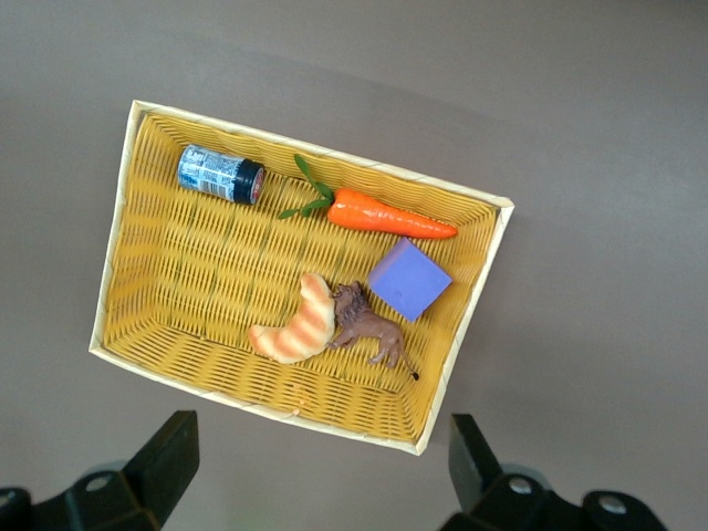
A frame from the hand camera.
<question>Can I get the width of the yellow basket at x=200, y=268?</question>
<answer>38 centimeters</answer>
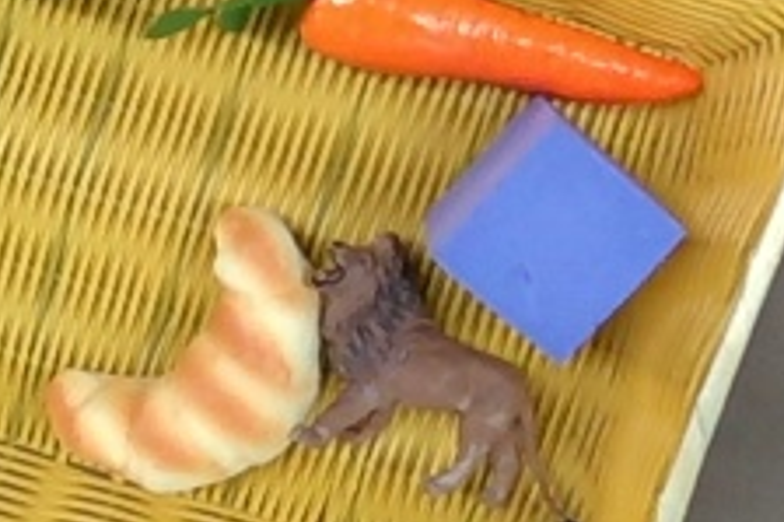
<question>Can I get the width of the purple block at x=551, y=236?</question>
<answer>7 centimeters</answer>
